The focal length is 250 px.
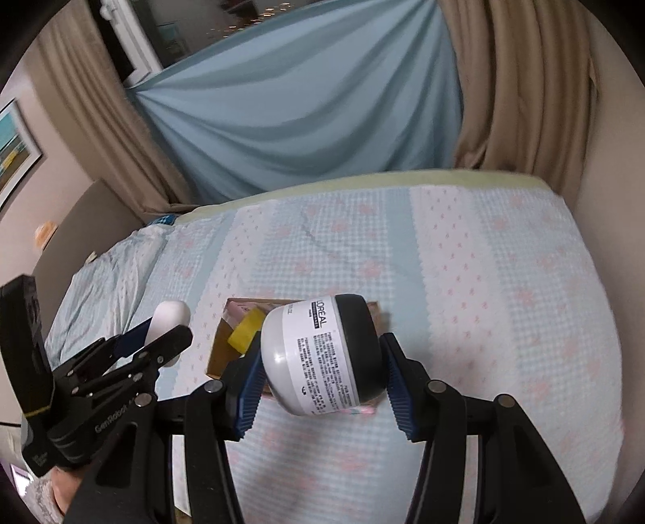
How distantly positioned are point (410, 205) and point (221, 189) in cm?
95.7

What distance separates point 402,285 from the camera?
50.4 cm

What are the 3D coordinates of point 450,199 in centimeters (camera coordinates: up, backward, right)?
(20.4, -58.0, 34.1)

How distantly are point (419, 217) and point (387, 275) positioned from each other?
189 millimetres

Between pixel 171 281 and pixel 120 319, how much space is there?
0.273m

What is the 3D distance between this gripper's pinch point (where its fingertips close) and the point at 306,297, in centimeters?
43.5

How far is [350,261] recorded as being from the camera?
1.897 feet

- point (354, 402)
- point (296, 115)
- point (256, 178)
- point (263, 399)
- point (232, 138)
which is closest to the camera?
point (354, 402)

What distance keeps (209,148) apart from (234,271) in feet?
2.204

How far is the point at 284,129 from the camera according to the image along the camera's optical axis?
84.4 cm

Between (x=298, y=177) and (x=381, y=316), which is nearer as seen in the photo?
(x=381, y=316)

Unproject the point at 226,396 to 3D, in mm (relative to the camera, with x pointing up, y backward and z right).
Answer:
(-41, -73, -33)

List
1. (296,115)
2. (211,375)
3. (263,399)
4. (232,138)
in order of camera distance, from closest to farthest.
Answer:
1. (211,375)
2. (263,399)
3. (296,115)
4. (232,138)

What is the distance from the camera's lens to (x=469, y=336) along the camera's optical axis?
400 millimetres

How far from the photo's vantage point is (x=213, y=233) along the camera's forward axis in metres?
0.820

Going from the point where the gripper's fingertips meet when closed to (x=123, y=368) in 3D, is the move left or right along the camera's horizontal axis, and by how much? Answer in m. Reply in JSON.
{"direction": "left", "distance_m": 0.123}

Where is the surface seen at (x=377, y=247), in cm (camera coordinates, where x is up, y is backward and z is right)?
(6.7, -57.7, 12.7)

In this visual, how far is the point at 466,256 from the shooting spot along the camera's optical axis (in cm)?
48.8

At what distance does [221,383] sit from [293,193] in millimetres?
794

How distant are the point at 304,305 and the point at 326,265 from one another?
494 mm

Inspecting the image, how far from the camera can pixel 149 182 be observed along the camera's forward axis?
847mm

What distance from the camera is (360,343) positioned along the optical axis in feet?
0.288

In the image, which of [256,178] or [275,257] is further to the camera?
[256,178]

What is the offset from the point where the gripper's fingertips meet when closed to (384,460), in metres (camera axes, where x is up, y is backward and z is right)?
(-0.280, -0.197, 0.103)

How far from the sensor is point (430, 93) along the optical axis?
624 millimetres

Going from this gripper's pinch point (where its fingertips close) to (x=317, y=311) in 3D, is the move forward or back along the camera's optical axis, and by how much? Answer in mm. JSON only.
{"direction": "back", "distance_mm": 32}

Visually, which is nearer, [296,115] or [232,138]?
[296,115]
